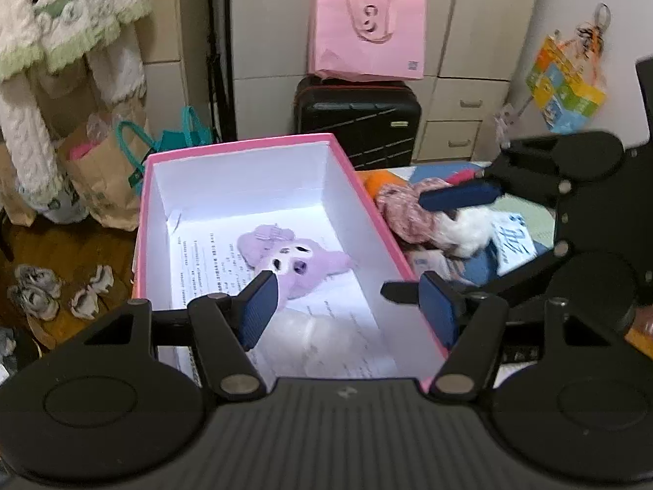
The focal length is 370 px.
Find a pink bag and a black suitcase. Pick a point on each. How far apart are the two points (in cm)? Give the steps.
Pink bag: at (366, 34), depth ≈ 91.8 cm
Black suitcase: at (374, 119), depth ≈ 97.7 cm
Gap across the image ≈ 22.5 cm
Depth gap = 97.7 - 91.8 = 5.9 cm
Distance = √(gap across the image² + depth gap²) = √(22.5² + 5.9²) = 23.3 cm
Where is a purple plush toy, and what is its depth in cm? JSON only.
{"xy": [301, 265], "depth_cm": 34.8}
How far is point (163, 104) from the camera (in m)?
1.137
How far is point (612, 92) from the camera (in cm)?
79.3
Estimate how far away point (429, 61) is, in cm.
114.1
